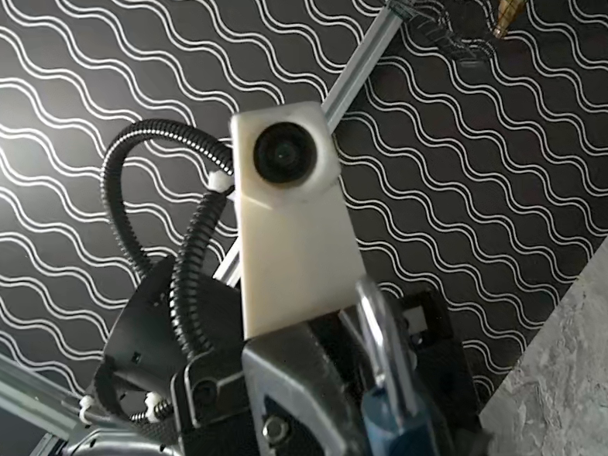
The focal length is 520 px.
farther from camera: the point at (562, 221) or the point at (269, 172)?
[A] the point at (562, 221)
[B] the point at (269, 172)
A
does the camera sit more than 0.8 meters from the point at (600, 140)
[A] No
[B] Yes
A
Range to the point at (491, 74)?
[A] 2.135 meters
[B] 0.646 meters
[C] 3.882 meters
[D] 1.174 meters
B
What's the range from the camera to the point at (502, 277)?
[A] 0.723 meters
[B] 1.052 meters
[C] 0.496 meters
A
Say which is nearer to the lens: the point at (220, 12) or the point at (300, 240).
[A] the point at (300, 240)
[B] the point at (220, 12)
A
